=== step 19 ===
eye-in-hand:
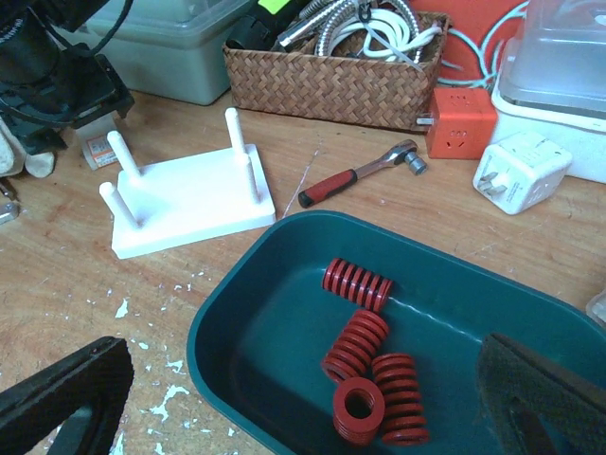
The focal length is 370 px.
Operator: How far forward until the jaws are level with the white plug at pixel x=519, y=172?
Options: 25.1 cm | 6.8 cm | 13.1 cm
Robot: 25.1 cm
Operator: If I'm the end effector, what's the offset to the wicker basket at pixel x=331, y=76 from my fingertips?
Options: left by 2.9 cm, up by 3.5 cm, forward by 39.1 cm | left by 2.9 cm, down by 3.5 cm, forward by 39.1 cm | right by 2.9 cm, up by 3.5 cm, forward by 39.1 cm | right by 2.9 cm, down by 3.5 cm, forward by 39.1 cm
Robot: right by 2.9 cm, up by 3.5 cm, forward by 39.1 cm
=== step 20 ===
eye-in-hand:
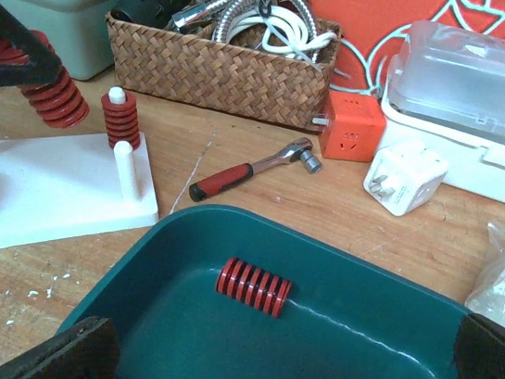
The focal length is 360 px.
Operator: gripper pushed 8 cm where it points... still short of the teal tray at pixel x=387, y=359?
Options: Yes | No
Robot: Yes
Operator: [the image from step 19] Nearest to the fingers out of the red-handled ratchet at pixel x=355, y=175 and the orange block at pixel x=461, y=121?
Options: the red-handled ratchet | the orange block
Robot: the red-handled ratchet
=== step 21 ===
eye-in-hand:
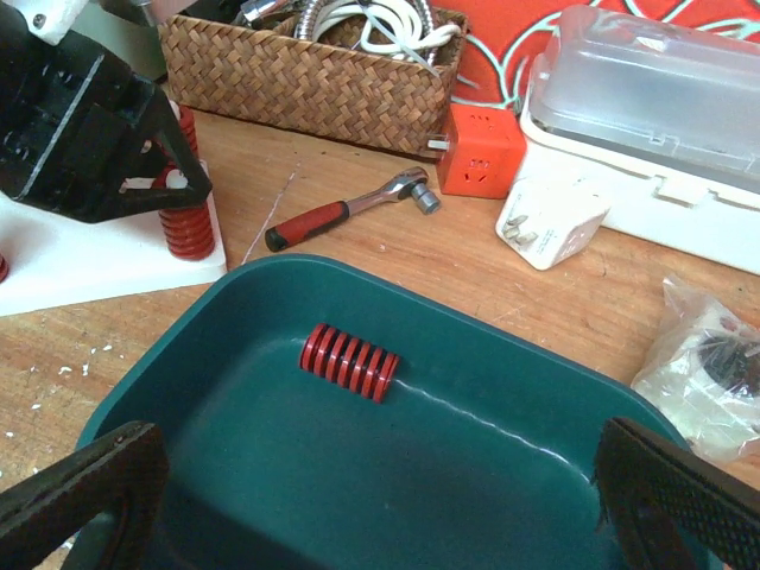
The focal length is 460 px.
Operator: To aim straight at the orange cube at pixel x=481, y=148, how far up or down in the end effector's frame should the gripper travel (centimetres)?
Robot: up by 0.2 cm
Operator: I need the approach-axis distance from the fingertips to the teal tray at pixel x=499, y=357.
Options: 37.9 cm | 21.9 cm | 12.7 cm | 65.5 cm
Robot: 12.7 cm
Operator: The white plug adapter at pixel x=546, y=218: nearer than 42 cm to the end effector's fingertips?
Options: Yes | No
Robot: Yes
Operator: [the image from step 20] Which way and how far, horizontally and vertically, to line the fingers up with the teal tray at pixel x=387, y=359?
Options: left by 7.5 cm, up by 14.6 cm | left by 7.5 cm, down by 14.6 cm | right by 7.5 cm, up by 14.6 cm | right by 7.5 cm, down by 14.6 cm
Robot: right by 7.5 cm, down by 14.6 cm
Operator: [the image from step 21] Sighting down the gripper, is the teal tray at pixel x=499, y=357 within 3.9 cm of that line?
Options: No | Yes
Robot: No
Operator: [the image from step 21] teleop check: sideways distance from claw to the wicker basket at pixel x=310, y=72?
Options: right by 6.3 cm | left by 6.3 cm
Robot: left by 6.3 cm
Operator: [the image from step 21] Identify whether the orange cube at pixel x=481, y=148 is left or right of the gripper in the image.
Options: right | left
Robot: right
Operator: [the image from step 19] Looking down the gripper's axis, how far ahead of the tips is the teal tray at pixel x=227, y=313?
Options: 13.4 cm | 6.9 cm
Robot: 13.4 cm
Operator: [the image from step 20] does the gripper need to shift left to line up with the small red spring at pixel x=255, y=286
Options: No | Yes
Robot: Yes
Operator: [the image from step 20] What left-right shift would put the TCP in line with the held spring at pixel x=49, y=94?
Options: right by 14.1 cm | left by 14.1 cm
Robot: left by 14.1 cm
